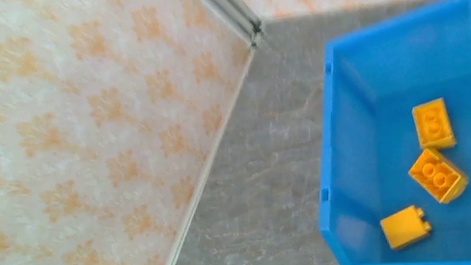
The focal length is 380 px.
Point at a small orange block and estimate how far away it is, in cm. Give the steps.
Location: (405, 227)
Endpoints: (386, 236), (423, 218)
Span in the image = sqrt((423 - 386)^2 + (236 - 218)^2) = 41 px
True span ≈ 4.0 cm
Distance = focal length * true span / span in the image = 380 * 4.0 / 41 = 37.1 cm
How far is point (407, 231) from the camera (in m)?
0.374
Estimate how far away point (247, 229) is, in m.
0.514
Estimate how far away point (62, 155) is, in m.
0.506
